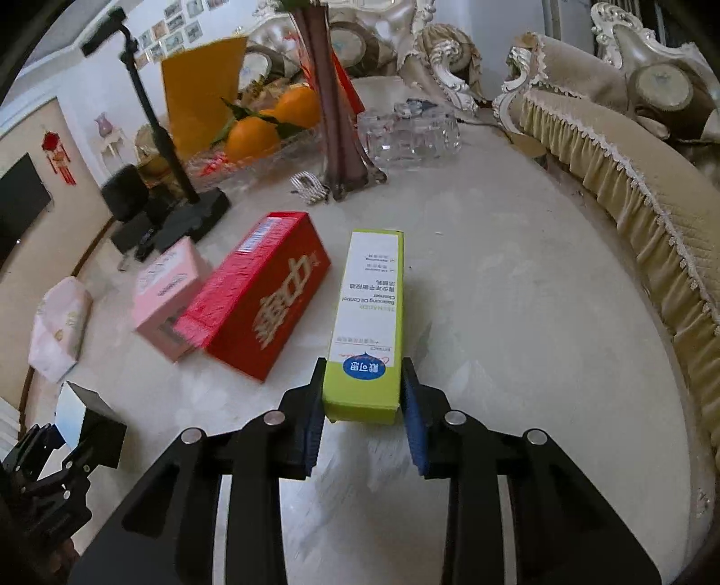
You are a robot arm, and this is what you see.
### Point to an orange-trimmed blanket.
No orange-trimmed blanket visible

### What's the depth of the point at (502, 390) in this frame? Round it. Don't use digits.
Twelve centimetres

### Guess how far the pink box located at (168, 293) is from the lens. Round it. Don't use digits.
Fifteen centimetres

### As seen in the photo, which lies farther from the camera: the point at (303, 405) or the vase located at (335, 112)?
The vase located at (335, 112)

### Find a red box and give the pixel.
(260, 305)

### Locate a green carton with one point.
(372, 315)

